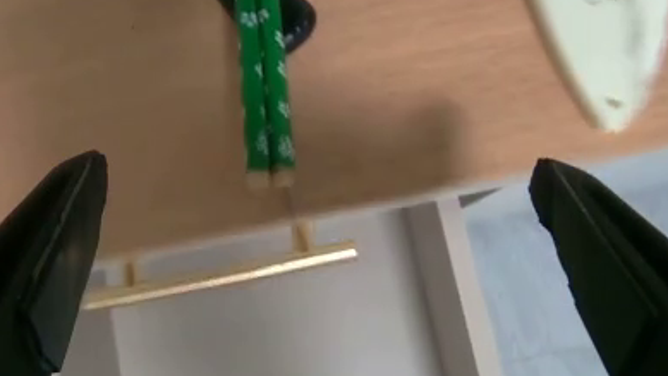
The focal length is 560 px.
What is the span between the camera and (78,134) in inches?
7.10

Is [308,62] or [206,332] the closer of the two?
[308,62]

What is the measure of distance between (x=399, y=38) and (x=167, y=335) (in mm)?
462

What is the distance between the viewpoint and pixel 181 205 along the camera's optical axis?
178 mm

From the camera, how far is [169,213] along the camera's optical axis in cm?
17.7

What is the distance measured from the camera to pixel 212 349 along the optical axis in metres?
0.558

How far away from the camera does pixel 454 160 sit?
183 mm

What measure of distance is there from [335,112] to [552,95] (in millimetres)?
71

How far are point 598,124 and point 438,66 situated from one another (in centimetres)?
5.3

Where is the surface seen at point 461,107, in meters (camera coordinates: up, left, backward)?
(0.026, -0.041, -0.186)

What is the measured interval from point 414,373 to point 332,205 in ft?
1.384

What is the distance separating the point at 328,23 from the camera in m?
0.189

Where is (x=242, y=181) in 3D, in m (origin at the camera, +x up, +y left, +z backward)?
(0.002, 0.030, -0.181)

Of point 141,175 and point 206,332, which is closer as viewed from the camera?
point 141,175

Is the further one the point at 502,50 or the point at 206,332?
the point at 206,332

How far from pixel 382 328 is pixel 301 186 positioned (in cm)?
40.6

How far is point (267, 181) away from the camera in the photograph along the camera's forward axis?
0.160m

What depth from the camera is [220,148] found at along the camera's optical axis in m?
0.182

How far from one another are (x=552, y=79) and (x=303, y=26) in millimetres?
83

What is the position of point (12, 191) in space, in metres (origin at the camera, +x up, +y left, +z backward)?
(-0.001, 0.106, -0.176)

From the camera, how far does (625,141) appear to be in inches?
7.35
